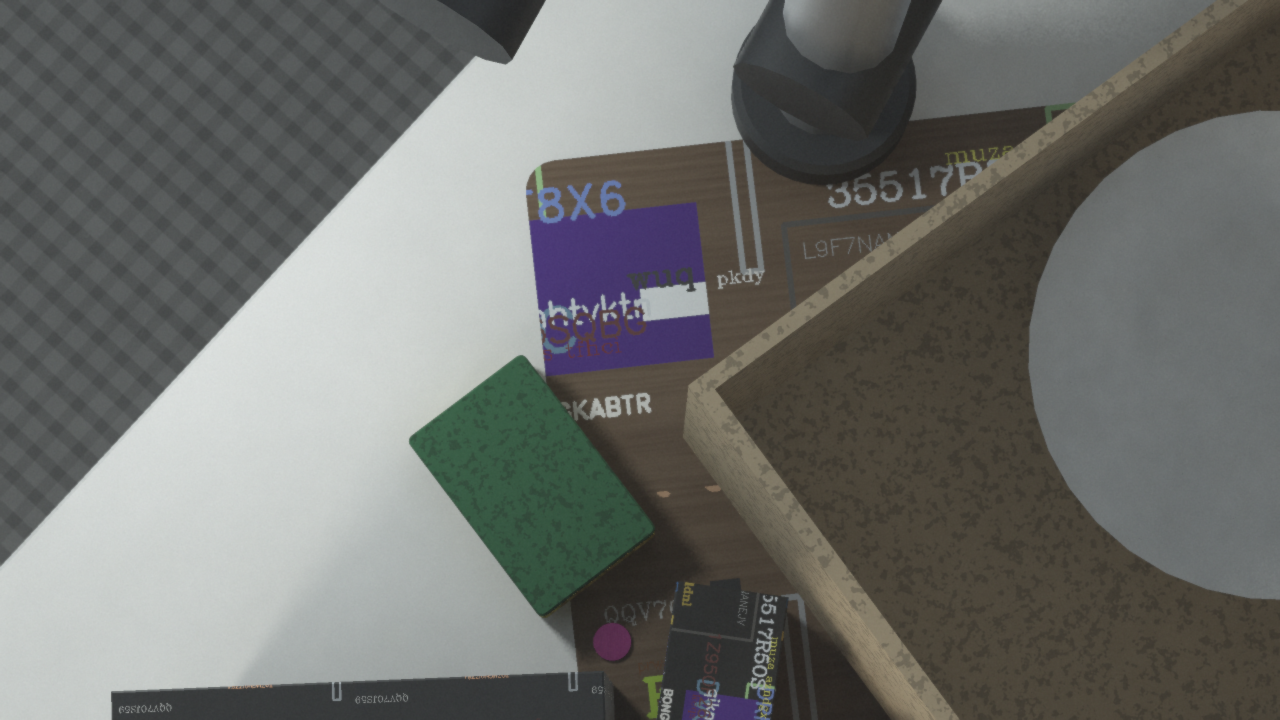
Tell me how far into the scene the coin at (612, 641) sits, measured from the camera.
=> about 1.45 m
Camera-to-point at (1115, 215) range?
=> about 1.38 m
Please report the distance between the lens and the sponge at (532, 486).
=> about 1.43 m
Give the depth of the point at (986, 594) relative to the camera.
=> about 1.45 m
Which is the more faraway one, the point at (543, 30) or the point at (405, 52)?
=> the point at (405, 52)
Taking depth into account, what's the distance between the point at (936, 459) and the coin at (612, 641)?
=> about 0.19 m
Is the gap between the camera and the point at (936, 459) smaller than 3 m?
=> yes
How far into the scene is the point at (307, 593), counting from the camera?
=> about 1.45 m
